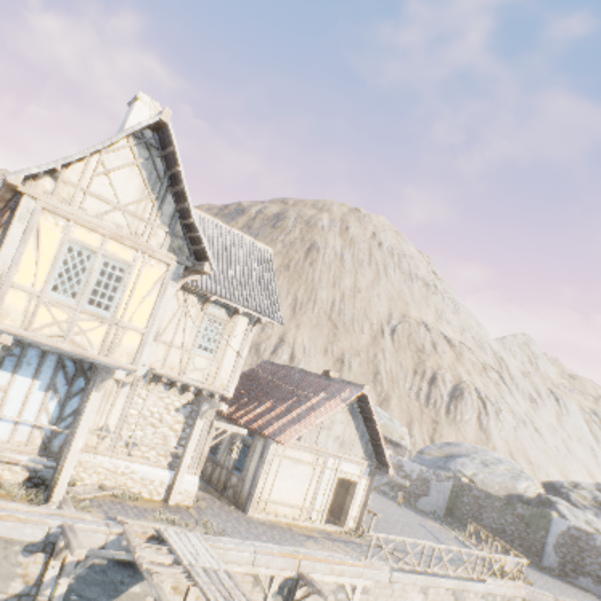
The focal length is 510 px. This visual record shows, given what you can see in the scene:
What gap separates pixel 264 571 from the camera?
14978mm

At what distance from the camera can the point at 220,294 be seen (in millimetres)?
16970

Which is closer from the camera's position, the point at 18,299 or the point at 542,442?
the point at 18,299

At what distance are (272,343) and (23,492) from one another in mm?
56347

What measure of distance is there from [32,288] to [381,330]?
236ft

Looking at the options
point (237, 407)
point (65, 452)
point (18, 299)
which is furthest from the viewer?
point (237, 407)

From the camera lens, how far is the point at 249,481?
1946cm

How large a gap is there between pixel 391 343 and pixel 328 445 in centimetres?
5895

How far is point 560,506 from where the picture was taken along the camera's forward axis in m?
34.5

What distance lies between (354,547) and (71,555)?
40.4 ft

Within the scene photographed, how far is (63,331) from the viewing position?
454 inches

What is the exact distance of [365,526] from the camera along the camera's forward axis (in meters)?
24.7

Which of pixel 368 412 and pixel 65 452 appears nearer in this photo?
pixel 65 452

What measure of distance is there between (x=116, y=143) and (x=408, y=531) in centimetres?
2439

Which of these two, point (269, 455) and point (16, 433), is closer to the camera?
point (16, 433)

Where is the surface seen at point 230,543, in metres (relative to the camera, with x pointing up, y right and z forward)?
(-7.03, -2.06, 14.48)

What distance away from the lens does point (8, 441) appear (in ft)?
41.9

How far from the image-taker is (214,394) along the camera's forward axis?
693 inches

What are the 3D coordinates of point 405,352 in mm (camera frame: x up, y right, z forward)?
(-7819, 15142, 77105)

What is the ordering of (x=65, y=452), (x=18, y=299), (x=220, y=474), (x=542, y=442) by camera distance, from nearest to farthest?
(x=18, y=299), (x=65, y=452), (x=220, y=474), (x=542, y=442)

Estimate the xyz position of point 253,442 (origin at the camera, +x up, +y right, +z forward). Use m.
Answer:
(-5.68, -1.96, 20.19)

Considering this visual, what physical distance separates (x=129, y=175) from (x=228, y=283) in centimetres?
612

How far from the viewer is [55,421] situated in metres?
13.5
